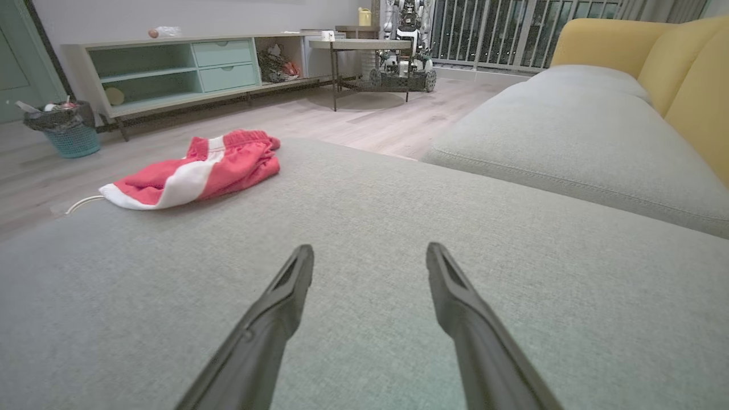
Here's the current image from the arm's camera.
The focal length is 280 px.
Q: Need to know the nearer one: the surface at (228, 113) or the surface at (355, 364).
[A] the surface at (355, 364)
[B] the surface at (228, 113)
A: [A] the surface at (355, 364)
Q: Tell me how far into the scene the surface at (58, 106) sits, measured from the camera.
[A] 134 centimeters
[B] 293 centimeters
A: [A] 134 centimeters
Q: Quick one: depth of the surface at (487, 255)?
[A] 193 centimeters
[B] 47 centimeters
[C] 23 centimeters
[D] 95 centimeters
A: [C] 23 centimeters
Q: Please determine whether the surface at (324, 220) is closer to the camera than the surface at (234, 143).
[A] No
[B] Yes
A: [B] Yes
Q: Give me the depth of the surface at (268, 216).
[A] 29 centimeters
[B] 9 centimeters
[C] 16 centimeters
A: [A] 29 centimeters
